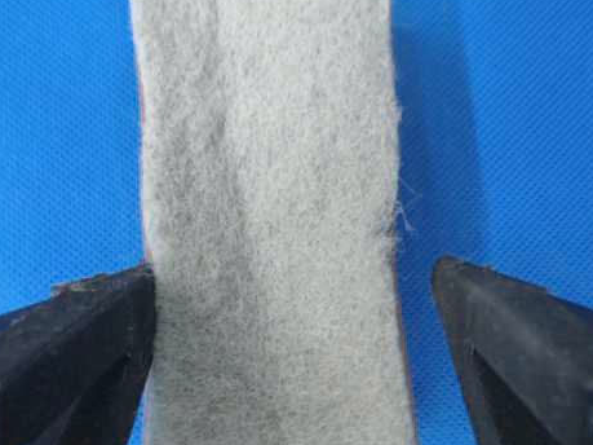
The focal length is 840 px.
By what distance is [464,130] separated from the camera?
205 millimetres

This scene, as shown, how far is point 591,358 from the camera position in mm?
93

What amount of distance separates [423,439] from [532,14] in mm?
108

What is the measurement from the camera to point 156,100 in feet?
0.536

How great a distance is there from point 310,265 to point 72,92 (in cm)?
7.6

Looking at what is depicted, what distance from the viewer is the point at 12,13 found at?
20.2cm

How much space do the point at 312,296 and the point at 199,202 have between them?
2.9cm

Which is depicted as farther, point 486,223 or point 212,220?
point 486,223

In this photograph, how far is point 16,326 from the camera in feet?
0.351

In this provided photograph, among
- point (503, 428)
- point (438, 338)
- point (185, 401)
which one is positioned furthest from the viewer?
point (438, 338)

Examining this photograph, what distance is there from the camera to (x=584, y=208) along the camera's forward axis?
0.203 meters

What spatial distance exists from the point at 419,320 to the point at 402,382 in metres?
0.035

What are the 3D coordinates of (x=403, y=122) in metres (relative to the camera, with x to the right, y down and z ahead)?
(0.026, -0.024, 0.204)

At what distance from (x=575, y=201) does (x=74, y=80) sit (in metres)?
0.124

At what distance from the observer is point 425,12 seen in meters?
0.208

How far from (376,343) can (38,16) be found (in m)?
0.113

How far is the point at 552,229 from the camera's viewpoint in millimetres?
202

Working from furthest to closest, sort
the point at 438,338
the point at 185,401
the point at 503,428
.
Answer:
the point at 438,338
the point at 185,401
the point at 503,428

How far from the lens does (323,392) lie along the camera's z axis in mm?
162

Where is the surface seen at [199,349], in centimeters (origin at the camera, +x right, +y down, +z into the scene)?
(-1.8, 2.4, 15.9)

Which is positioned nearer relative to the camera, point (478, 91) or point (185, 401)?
point (185, 401)

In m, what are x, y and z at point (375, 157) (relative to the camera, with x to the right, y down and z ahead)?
(0.016, -0.013, 0.169)

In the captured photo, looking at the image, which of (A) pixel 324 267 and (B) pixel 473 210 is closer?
(A) pixel 324 267
